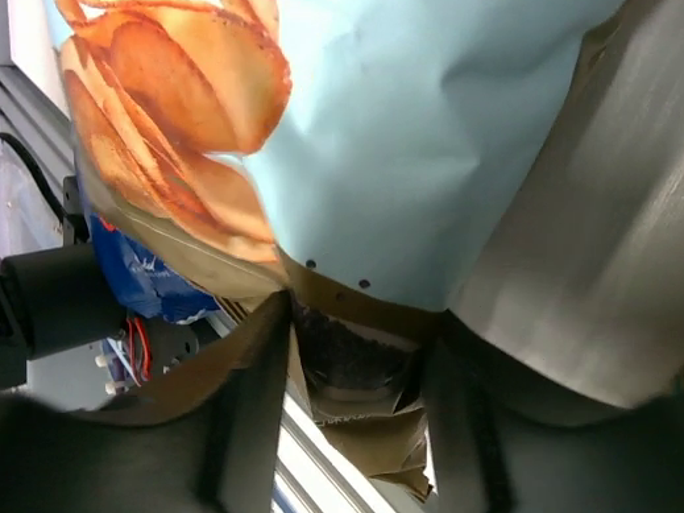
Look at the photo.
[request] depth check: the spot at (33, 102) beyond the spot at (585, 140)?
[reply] yes
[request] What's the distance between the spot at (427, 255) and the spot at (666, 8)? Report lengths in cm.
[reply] 7.6 cm
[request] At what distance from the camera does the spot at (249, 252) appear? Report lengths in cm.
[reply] 12.5 cm
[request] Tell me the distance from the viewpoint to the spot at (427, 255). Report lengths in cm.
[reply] 9.0 cm
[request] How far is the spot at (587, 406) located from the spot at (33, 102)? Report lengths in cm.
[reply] 49.4 cm
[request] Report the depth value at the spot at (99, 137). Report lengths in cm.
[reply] 13.4 cm
